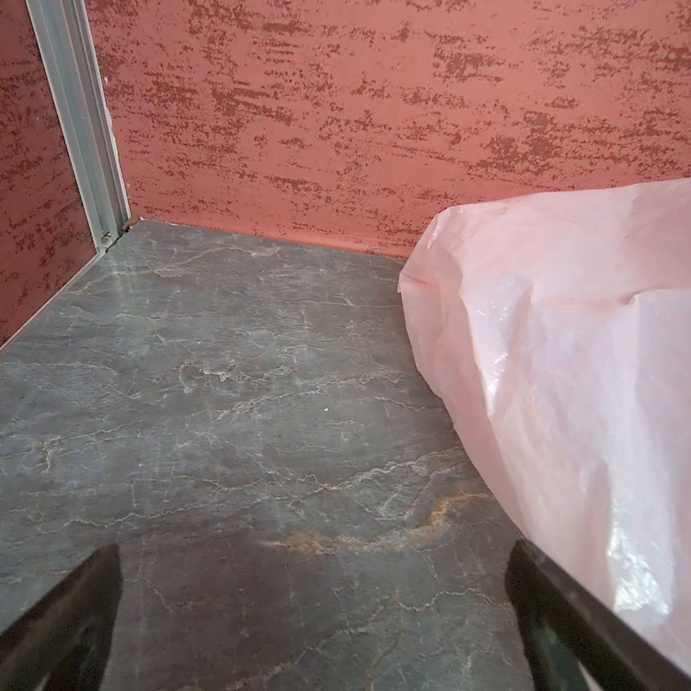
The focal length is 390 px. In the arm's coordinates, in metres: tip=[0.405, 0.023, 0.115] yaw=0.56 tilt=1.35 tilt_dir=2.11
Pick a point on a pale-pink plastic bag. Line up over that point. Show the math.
Pale-pink plastic bag: at (638, 329)
Going straight down, the gripper lands at: (287, 685)
Gap right in the picture ≈ 0.134 m
Gap up in the picture ≈ 0.084 m
Picture right, in the arm's axes = (cos(yaw), sin(yaw)) = (cos(0.56), sin(0.56)) = (0.847, 0.531)
Picture up, in the arm's axes = (-sin(yaw), cos(yaw)) = (-0.531, 0.847)
Move = gap right × picture right + gap up × picture up = 0.134 × (0.847, 0.531) + 0.084 × (-0.531, 0.847) = (0.069, 0.142) m
Goal = tip + move = (0.405, 0.023) + (0.069, 0.142) = (0.474, 0.165) m
Length of the move = √(0.069² + 0.142²) = 0.158 m
Lined up already (within 0.02 m)? 0.158 ≥ 0.02, so no
